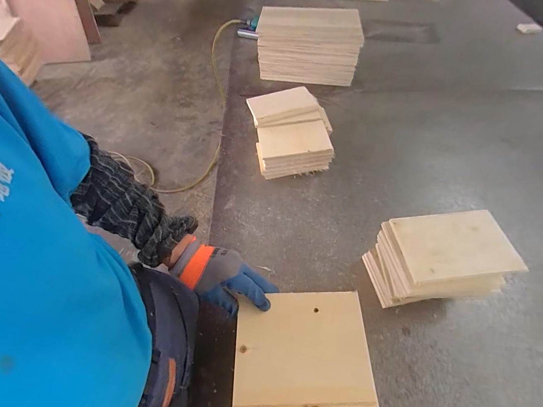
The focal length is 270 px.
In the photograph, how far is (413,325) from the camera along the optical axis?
54.6cm

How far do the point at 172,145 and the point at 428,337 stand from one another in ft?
6.381

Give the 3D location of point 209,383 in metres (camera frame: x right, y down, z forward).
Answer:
(-0.114, 0.332, 0.502)

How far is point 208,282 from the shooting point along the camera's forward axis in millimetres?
430

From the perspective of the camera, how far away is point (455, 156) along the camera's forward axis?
82.0 centimetres

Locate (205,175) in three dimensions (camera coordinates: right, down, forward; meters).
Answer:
(-0.451, -0.193, 1.844)

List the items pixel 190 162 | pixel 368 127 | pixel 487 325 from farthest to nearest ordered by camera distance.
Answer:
pixel 190 162 → pixel 368 127 → pixel 487 325

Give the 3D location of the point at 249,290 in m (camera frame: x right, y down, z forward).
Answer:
(-0.036, 0.139, 0.432)

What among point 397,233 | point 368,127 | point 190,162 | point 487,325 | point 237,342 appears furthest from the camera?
point 190,162

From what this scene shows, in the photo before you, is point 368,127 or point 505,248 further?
point 368,127

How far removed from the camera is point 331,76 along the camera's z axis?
101.1cm

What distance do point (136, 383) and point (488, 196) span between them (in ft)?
2.853

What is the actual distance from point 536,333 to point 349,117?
2.418 feet

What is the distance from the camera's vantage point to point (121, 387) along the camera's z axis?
27.7 cm

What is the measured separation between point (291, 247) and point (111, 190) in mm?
394

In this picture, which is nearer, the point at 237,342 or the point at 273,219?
the point at 237,342

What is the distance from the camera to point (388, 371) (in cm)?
50.6

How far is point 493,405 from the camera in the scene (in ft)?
1.552

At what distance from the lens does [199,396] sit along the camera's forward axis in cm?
49.3

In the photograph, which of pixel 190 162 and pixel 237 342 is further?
pixel 190 162

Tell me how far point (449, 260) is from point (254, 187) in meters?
0.484

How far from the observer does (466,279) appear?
0.437m

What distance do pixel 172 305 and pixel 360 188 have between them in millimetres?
544
